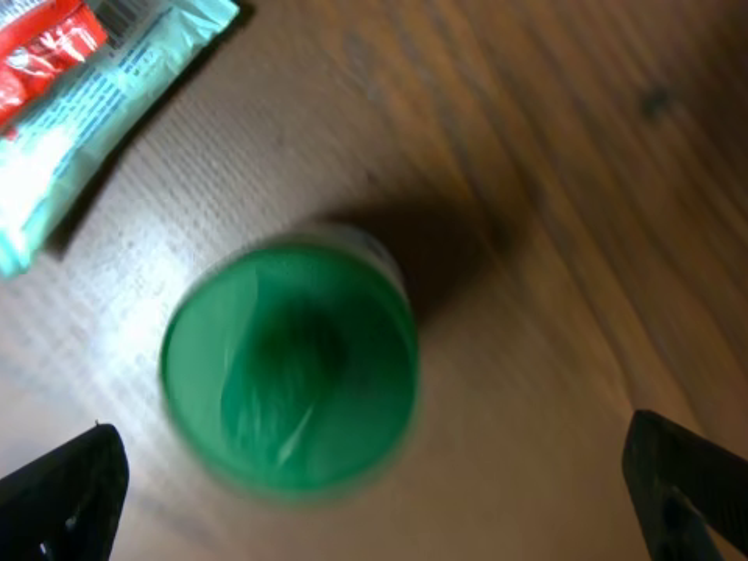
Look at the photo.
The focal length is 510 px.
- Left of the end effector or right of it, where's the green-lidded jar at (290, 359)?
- Left.
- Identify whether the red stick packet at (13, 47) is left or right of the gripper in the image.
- Left.
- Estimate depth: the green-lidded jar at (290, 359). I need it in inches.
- Around 4.5 inches.
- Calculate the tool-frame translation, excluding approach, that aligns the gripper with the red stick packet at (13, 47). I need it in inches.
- Left: 4.2 inches and up: 2.8 inches.
